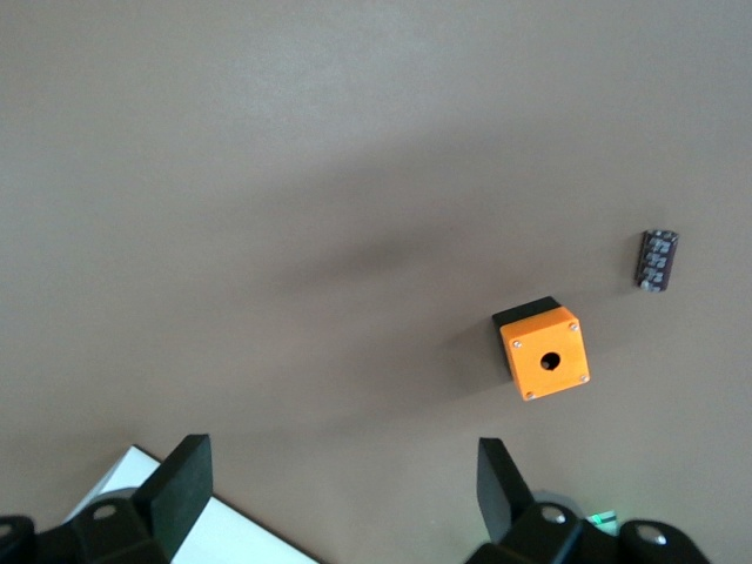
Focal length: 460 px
[request] sideways and vertical correction to aim the gripper at the small black block? I need it in centimeters. A rough figure will do. Tell me briefly.
[reply] 31 centimeters right and 5 centimeters up, then it's aligned.
[request] How big is the gap between the gripper tips and the cube? I need it in centimeters. A rough figure will do. Tell me briefly.
[reply] approx 35 centimeters
[request] How far forward must the end effector still travel before its fingertips come level with the small black block? I need it in centimeters. A rough figure will do. Tell me briefly.
[reply] About 32 centimeters, forward only.
